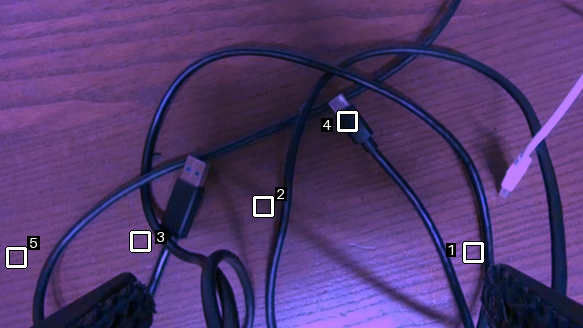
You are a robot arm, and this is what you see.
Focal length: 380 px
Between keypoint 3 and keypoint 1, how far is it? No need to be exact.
About 169 mm
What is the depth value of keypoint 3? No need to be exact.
About 197 mm
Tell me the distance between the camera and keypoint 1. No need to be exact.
About 188 mm
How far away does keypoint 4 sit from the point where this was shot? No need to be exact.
About 180 mm
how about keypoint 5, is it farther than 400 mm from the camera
Nope
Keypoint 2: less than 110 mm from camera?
Nope
